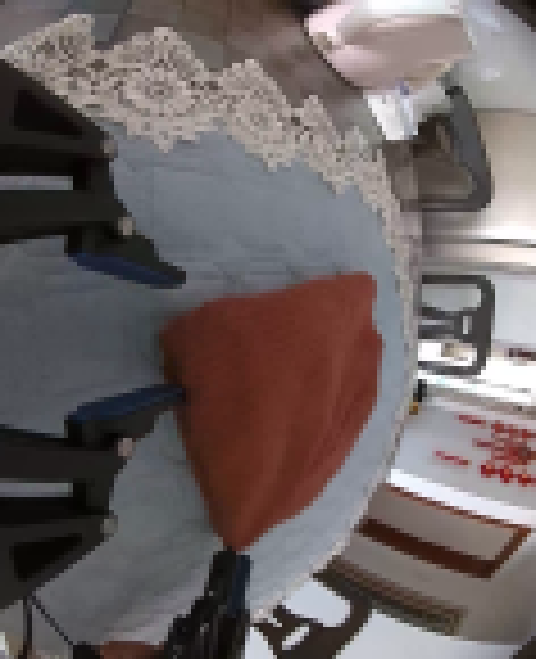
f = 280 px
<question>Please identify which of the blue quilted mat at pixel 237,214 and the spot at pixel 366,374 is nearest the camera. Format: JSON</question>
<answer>{"value": "blue quilted mat at pixel 237,214"}</answer>
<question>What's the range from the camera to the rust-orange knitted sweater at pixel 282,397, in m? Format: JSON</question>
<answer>{"value_m": 0.140}</answer>
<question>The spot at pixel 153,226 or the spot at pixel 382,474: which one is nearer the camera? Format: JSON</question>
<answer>{"value": "spot at pixel 153,226"}</answer>
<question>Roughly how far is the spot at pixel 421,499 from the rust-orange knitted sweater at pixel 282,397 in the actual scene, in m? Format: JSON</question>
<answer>{"value_m": 2.553}</answer>
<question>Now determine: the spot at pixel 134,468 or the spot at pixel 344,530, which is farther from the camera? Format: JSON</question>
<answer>{"value": "spot at pixel 344,530"}</answer>
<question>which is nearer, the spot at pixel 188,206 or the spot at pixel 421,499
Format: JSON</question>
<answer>{"value": "spot at pixel 188,206"}</answer>
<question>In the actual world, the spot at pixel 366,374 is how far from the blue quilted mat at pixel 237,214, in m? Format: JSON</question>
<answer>{"value_m": 0.167}</answer>
